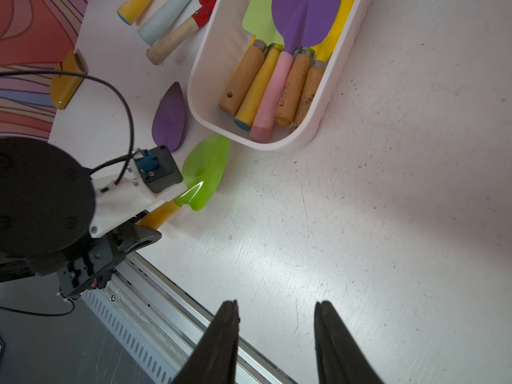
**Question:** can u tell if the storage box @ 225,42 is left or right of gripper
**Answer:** I'd say left.

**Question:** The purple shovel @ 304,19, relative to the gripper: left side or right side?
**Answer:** I'm going with right.

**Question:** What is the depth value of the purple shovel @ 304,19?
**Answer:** About 249 millimetres.

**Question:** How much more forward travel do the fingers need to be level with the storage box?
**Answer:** The storage box: 262 millimetres.

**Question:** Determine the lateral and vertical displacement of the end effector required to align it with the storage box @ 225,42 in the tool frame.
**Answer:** Aligning the claw with the storage box @ 225,42 in the end effector's frame takes 72 millimetres to the left and 125 millimetres up.

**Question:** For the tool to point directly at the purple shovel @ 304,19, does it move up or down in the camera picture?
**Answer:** Shift up, then it points at the purple shovel @ 304,19.

